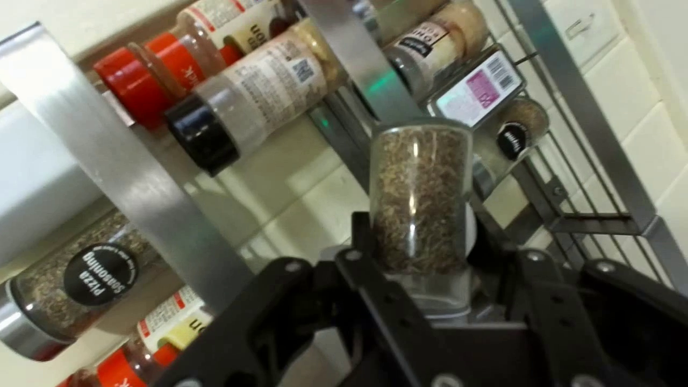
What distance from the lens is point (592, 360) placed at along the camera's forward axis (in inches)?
2.94

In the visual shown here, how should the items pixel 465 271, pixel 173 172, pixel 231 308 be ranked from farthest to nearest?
pixel 173 172
pixel 465 271
pixel 231 308

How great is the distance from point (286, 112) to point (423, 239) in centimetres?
11.5

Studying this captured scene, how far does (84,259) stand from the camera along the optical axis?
0.19 m

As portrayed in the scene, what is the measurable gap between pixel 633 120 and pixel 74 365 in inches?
21.14

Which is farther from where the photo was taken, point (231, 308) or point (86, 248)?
point (86, 248)

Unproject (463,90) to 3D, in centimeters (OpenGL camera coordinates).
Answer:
(8.2, 7.4, -27.8)

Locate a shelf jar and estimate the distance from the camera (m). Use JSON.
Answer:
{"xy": [101, 272], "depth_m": 0.192}

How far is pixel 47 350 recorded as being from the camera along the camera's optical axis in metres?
0.19

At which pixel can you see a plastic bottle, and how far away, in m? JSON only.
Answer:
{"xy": [438, 46], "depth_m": 0.276}

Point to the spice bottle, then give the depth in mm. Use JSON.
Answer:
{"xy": [421, 188], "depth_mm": 149}

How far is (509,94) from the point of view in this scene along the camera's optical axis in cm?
29.0

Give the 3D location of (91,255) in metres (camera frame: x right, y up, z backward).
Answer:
(-0.124, -0.029, -0.192)

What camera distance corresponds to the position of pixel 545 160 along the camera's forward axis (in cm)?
37.0

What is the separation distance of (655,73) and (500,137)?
0.28 metres

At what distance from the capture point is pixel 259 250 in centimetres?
27.6

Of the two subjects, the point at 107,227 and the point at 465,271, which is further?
the point at 107,227

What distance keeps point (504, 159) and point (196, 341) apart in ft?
0.83

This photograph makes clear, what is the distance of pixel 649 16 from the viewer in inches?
16.22

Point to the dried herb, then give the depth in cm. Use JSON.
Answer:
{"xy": [421, 215], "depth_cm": 14.9}

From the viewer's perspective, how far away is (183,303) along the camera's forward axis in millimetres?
223
